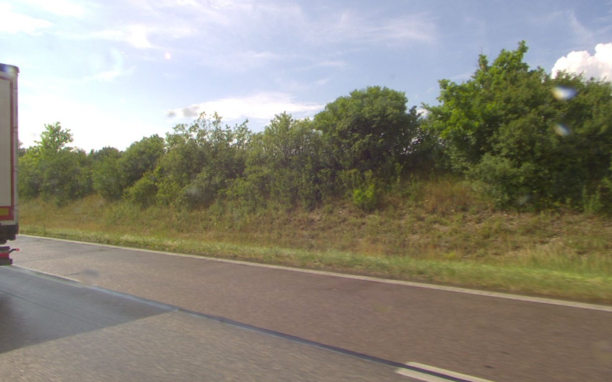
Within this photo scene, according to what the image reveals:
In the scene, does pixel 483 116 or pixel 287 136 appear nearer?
pixel 483 116

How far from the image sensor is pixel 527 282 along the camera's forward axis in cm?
700

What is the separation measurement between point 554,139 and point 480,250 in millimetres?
3935

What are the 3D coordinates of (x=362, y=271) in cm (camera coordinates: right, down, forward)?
(114, 156, 856)

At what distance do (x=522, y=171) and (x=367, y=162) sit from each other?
613 centimetres

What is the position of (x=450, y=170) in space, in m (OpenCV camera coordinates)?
(5.76, -0.77, 16.93)

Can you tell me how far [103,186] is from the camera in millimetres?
31360

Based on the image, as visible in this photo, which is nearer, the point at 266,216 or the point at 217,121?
the point at 266,216

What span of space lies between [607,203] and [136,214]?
2312 cm

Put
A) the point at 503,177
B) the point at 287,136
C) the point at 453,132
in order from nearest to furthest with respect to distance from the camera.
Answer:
1. the point at 503,177
2. the point at 453,132
3. the point at 287,136

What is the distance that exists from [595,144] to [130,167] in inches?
1048

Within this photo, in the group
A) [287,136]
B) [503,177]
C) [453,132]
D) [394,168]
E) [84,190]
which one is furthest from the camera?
[84,190]

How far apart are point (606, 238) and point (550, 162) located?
2.91 meters

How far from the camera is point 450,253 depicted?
1264cm

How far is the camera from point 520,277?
7221 mm

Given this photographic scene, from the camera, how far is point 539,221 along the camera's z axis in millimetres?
12704

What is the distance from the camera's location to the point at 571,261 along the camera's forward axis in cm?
1029

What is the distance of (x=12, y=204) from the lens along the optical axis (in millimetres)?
7325

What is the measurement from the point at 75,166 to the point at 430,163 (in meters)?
30.6

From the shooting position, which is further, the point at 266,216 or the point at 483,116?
the point at 266,216

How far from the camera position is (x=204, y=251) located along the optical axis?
466 inches

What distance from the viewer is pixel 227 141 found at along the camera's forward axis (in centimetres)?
2518

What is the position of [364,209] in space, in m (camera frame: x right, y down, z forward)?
(2.34, 0.73, 16.89)
